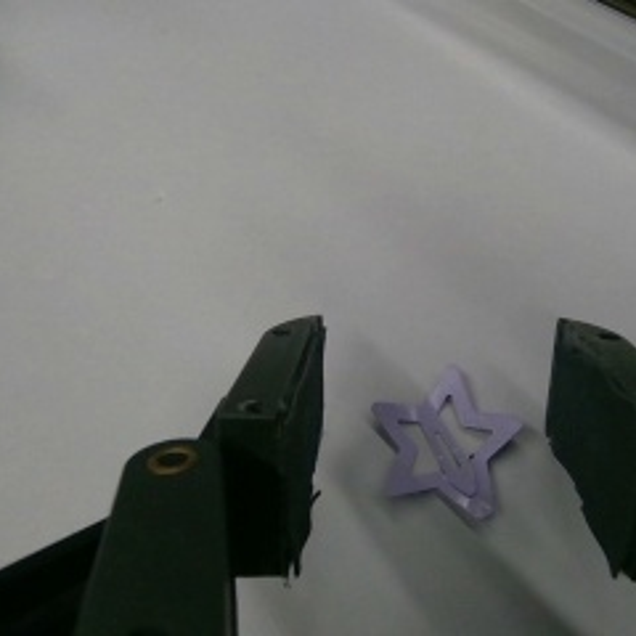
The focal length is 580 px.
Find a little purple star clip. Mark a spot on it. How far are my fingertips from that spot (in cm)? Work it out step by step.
Where the fingertips would meet: pixel (426, 351), depth ≈ 11.2 cm
Little purple star clip: pixel (462, 483), depth ≈ 10.9 cm
Forward = object depth − fingertip depth = 10.9 − 11.2 = -0.3 cm
Right of the fingertips ≈ 0.7 cm
Down from the fingertips ≈ 2.5 cm
Straight-line distance = √(forward² + right² + down²) = √((-0.3)² + 0.7² + 2.5²) = 2.6 cm
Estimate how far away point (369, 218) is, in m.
0.143
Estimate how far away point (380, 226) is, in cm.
14.1
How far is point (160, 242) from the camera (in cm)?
14.6
